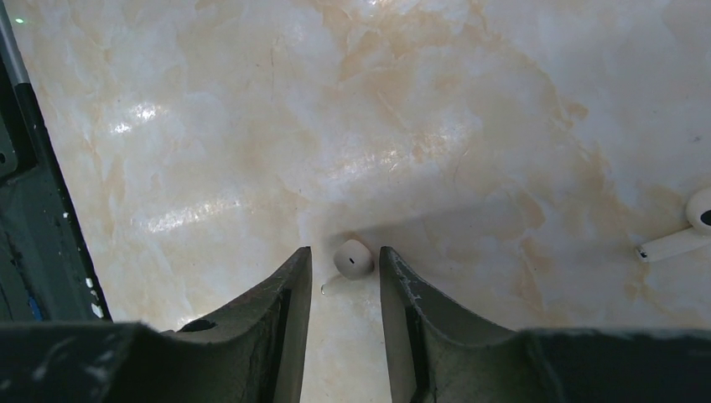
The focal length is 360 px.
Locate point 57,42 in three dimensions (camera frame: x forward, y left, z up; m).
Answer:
(0.201, 0.168, 0.091)

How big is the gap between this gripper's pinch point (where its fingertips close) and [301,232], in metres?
0.027

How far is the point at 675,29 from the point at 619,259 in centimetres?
7.2

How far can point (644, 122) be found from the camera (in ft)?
0.368

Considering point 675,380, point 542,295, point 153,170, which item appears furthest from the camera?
point 153,170

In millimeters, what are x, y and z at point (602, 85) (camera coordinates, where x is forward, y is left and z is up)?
(114, -79, 38)

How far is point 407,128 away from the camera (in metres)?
0.139

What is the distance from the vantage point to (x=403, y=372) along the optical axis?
0.076 meters

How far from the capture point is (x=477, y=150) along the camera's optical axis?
132 mm

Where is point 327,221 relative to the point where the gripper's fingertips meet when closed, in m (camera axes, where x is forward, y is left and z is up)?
(0.010, 0.008, 0.013)

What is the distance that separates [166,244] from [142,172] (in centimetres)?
4.1

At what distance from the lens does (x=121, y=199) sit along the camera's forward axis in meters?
0.205

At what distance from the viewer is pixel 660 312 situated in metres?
0.120

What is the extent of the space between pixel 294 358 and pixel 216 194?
10.9cm

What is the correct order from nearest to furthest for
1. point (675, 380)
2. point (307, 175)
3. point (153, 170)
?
point (675, 380), point (307, 175), point (153, 170)

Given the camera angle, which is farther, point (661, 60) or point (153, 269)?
point (153, 269)

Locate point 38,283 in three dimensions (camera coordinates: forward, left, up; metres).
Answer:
(0.245, 0.217, -0.054)

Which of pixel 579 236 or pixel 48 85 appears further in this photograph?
pixel 48 85

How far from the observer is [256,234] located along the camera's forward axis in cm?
17.5

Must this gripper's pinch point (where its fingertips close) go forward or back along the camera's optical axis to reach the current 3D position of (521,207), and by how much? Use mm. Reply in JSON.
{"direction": "back", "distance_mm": 19}

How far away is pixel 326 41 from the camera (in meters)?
0.145

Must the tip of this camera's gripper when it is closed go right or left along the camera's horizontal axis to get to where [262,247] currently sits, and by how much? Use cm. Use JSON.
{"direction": "left", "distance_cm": 4.1}

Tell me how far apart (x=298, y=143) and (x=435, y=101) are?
0.061m

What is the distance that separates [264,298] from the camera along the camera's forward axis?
3.56 inches

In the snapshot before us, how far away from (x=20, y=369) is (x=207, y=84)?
0.161 metres

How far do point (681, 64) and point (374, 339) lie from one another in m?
0.146
